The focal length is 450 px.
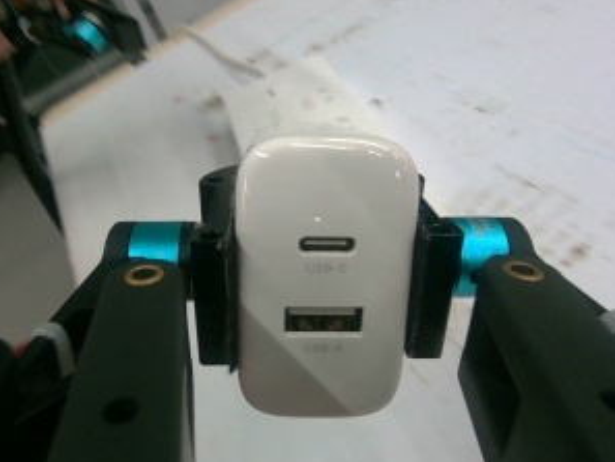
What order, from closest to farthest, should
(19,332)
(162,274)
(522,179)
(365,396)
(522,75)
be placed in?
(162,274)
(365,396)
(522,179)
(522,75)
(19,332)

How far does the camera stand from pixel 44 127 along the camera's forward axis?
0.510m

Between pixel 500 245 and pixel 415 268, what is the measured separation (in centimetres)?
1.7

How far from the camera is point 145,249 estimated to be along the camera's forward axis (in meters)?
0.088

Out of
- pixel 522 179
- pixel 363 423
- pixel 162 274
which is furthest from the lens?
pixel 522 179

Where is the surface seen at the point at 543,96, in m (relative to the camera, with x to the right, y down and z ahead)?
(0.151, -0.087, 0.300)

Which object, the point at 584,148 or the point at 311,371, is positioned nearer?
the point at 311,371

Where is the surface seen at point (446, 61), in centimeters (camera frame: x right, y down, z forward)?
(10.7, -13.2, 35.6)

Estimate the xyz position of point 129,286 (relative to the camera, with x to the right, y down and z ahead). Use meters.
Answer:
(-0.029, 0.009, 0.071)

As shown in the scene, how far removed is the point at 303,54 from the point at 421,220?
1.238 ft

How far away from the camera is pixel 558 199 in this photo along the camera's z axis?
0.811 feet

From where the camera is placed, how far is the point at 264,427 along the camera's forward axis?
0.211 m

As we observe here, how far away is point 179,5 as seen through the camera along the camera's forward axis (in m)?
2.116

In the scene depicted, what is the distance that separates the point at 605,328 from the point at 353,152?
1.86 inches

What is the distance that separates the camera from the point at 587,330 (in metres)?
0.066

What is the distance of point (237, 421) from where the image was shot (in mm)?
217

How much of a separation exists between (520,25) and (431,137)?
13.8 cm

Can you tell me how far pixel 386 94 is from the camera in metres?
0.351

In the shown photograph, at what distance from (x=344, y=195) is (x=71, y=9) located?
0.222 meters

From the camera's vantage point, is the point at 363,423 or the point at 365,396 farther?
the point at 363,423

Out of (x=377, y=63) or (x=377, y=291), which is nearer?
(x=377, y=291)

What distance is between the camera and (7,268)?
164.5 centimetres

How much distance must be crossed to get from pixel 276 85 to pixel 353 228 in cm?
28.6
